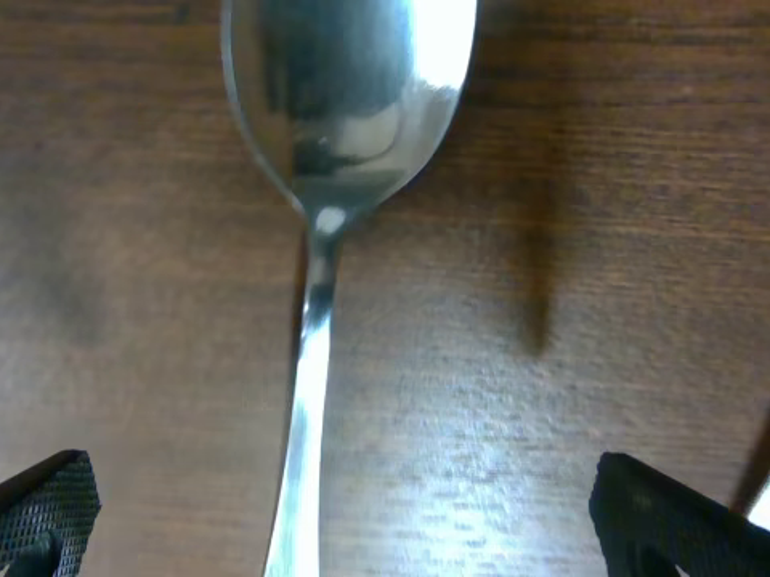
Operator: left or right for the shiny steel cutlery handle near (299,552)
Robot: left
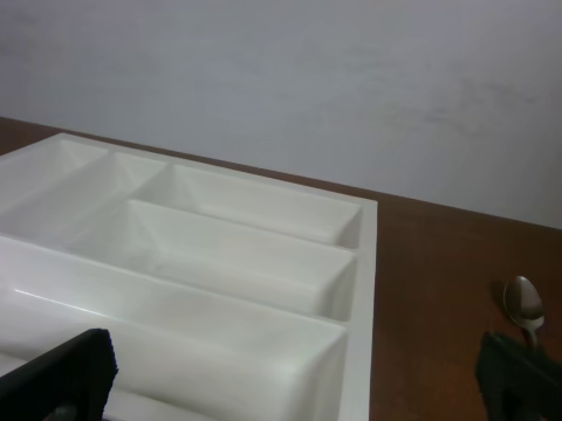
Operator: left or right for the shiny metal spoon near (522,303)
Robot: right
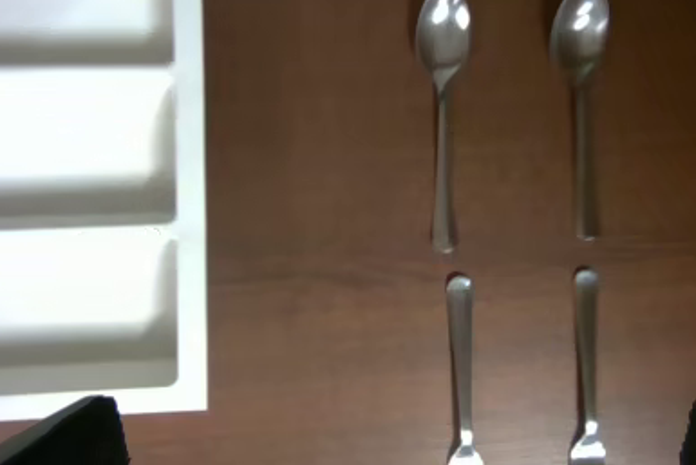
Operator: left or right for the spoon near (445,17)
Robot: right
